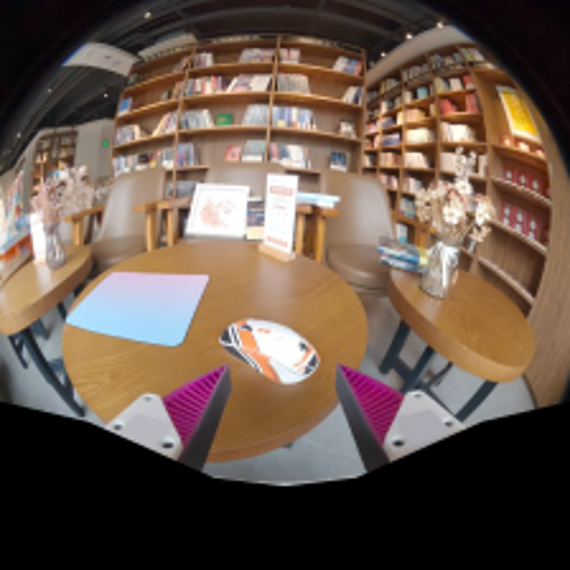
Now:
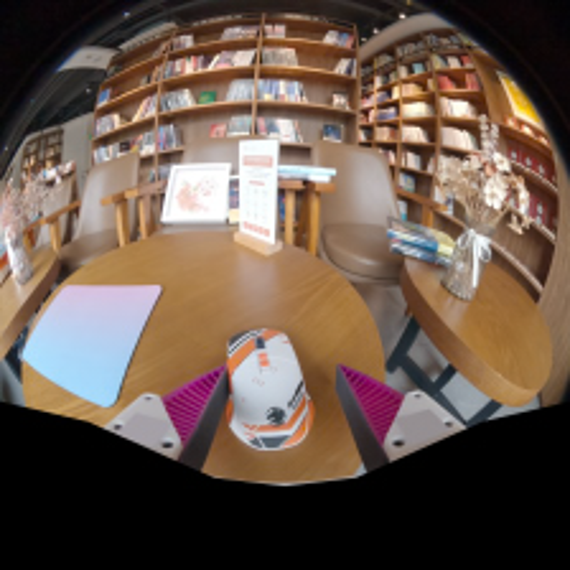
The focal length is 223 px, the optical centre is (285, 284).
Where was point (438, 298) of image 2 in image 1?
[416, 297]
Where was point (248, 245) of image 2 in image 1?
[270, 254]
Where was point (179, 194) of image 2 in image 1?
[202, 210]
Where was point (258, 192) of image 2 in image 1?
[280, 214]
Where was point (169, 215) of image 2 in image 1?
[193, 227]
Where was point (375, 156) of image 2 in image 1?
[375, 184]
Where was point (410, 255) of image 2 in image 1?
[396, 266]
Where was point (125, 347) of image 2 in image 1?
[186, 311]
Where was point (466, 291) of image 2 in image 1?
[438, 290]
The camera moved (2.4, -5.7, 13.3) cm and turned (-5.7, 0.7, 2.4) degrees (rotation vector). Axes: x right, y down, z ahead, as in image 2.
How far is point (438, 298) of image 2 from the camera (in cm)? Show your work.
Match in image 1: (416, 297)
Lens distortion: too large to triangulate
Depth by eye ≈ 32.9 cm
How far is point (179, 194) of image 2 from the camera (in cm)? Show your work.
Match in image 1: (202, 210)
Lens distortion: too large to triangulate
Depth by eye ≈ 84.5 cm
